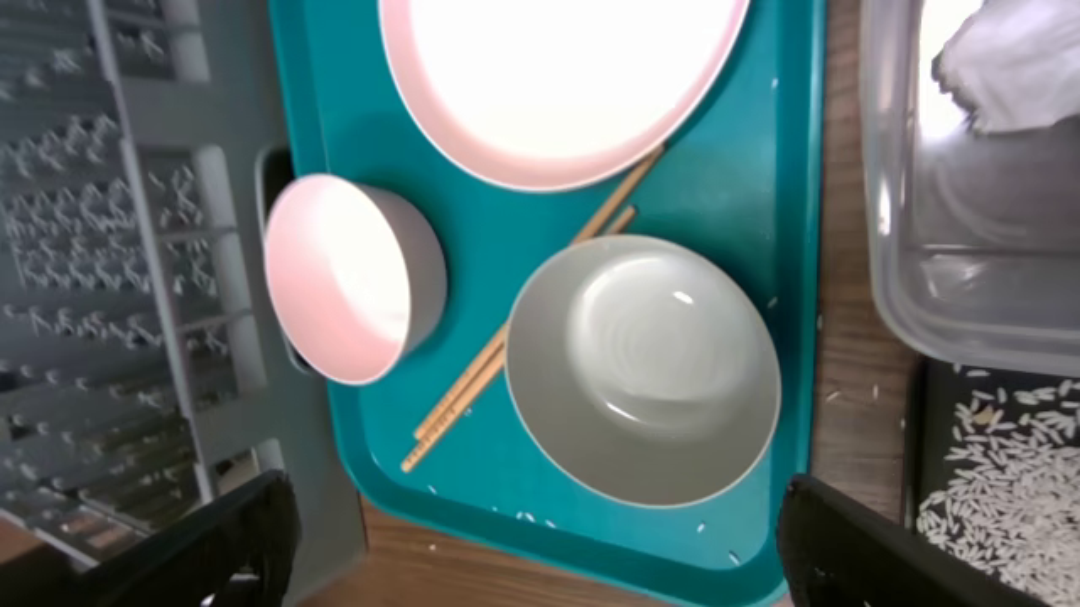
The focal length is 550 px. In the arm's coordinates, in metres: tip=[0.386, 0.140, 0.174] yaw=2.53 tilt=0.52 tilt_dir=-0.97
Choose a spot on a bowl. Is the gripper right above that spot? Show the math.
Bowl: at (355, 252)
Spot straight below the gripper: (721, 295)
Offset right in the image ≈ -0.226 m
Offset up in the image ≈ 0.000 m
Image right, in the arm's axes = (cos(yaw), sin(yaw)) = (cos(2.53), sin(2.53)) = (-0.819, 0.574)
Image up, in the arm's axes = (-sin(yaw), cos(yaw)) = (-0.574, -0.819)
Move = offset right × image right + offset up × image up = -0.226 × (-0.819, 0.574) + 0.000 × (-0.574, -0.819) = (0.185, -0.130) m
Goal = tip + move = (0.386, 0.140) + (0.185, -0.130) = (0.571, 0.010) m
Distance to move = √(0.185² + (-0.130)²) = 0.226 m
Lined up (within 0.02 m)? 0.226 ≥ 0.02, so no
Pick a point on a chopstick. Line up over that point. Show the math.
Chopstick: at (485, 368)
Spot straight below the gripper: (721, 295)
Offset right in the image ≈ -0.130 m
Offset up in the image ≈ -0.062 m
Image right, in the arm's axes = (cos(yaw), sin(yaw)) = (cos(2.53), sin(2.53)) = (-0.819, 0.574)
Image up, in the arm's axes = (-sin(yaw), cos(yaw)) = (-0.574, -0.819)
Move = offset right × image right + offset up × image up = -0.130 × (-0.819, 0.574) + (-0.062) × (-0.574, -0.819) = (0.142, -0.024) m
Goal = tip + move = (0.386, 0.140) + (0.142, -0.024) = (0.528, 0.116) m
Distance to move = √(0.142² + (-0.024)²) = 0.144 m
Lined up to begin with (within 0.02 m)? 0.144 ≥ 0.02, so no
